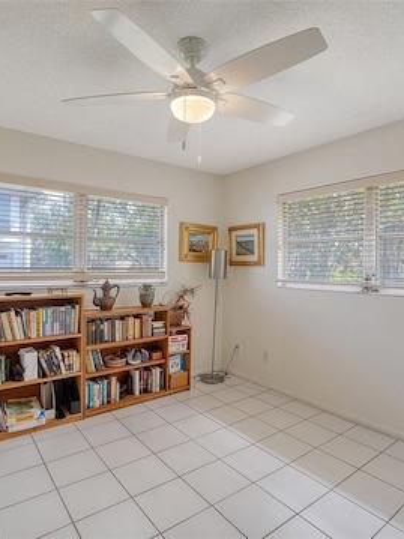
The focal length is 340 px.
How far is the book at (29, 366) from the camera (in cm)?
276.0
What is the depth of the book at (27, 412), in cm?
272.3
